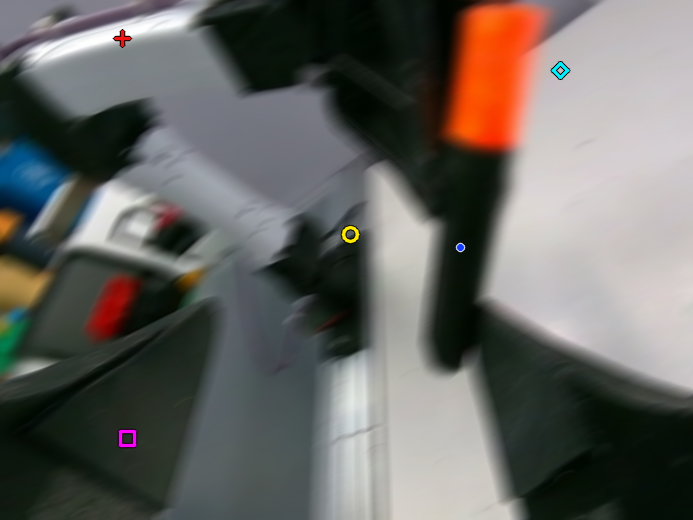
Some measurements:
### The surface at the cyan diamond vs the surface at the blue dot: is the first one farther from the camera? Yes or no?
Yes

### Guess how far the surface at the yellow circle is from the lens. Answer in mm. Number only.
722

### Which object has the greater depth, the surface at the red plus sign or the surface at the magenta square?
surface at the red plus sign

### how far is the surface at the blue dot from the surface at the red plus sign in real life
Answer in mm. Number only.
296

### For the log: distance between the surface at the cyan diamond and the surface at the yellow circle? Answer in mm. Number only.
376

